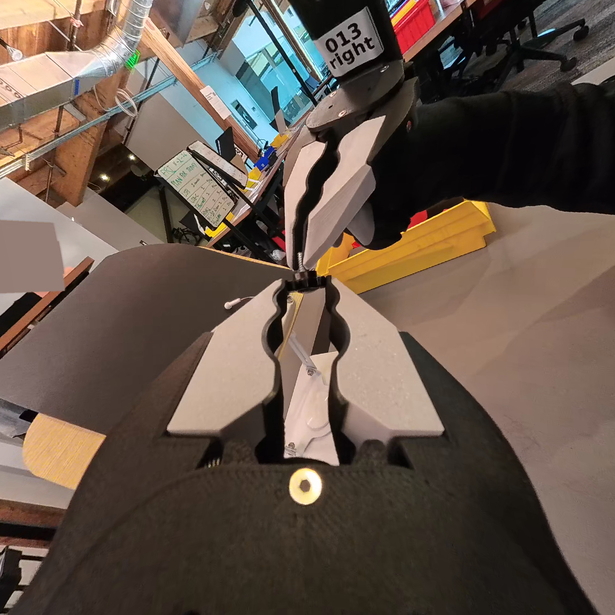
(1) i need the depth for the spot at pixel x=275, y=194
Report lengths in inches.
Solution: about 128.5 in
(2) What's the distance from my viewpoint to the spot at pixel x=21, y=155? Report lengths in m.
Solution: about 3.352 m
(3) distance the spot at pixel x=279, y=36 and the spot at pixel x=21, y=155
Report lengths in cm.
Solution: about 468.8 cm
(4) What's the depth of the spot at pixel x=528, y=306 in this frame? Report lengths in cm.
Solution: about 31.9 cm
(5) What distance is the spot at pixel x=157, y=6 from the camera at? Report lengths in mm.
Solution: about 3337 mm
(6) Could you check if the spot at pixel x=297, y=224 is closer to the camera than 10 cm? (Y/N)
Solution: N
